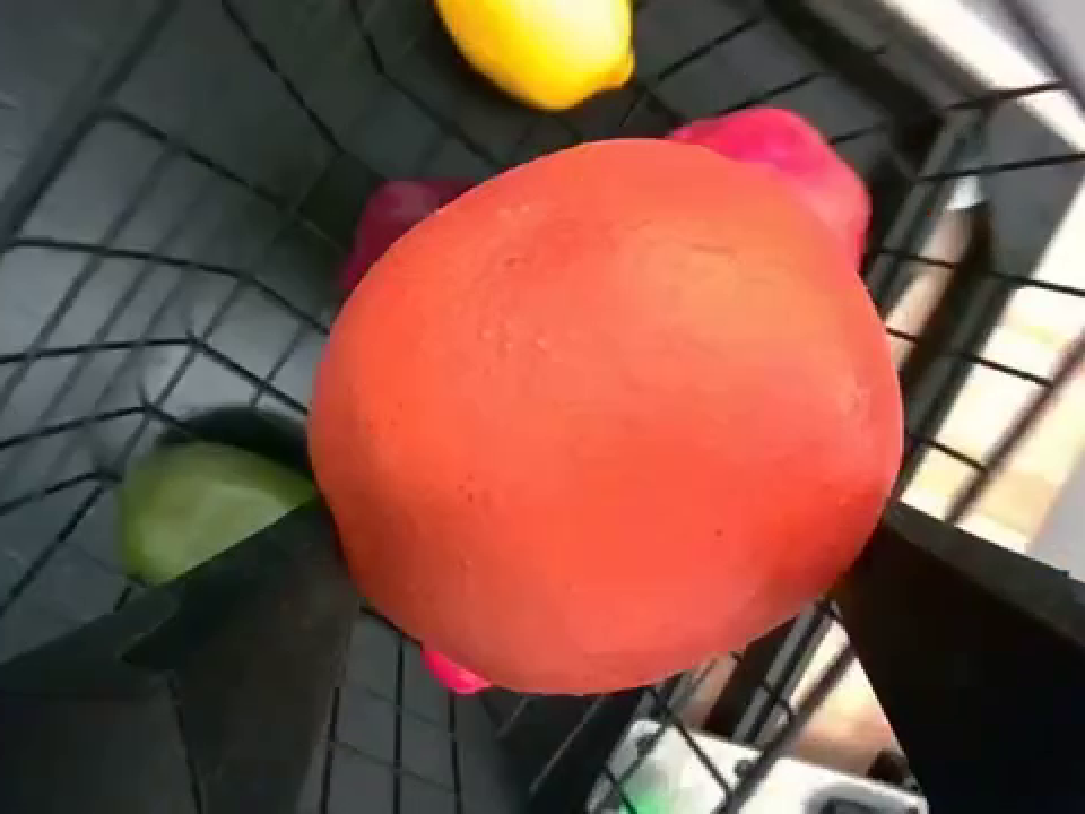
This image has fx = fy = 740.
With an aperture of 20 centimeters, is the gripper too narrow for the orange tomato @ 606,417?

no

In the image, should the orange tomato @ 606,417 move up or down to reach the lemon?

up

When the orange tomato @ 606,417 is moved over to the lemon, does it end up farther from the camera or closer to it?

farther

